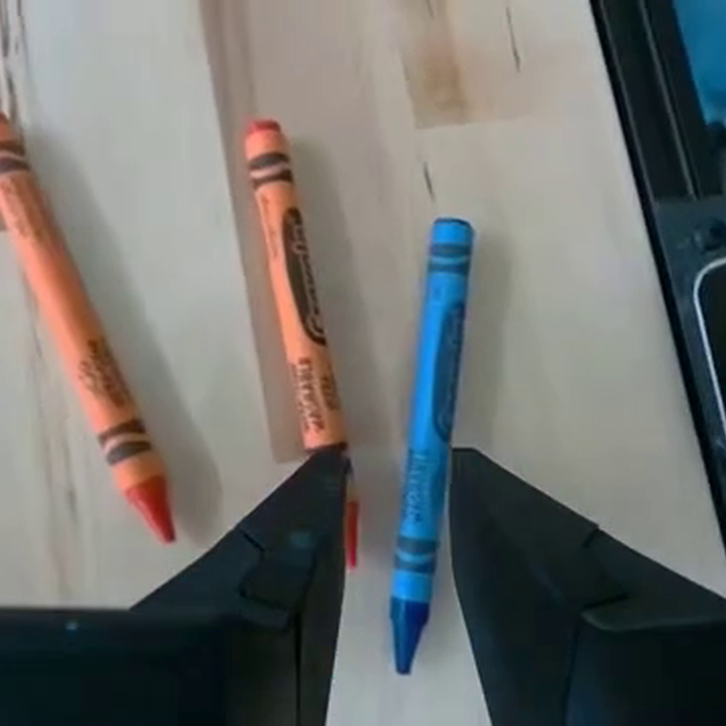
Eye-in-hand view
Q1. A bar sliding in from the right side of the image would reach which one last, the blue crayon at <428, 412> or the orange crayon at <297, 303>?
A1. the orange crayon

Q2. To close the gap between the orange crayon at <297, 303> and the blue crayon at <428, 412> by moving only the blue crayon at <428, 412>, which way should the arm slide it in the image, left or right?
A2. left

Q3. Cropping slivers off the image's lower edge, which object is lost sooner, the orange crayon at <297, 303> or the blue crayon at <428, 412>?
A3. the blue crayon

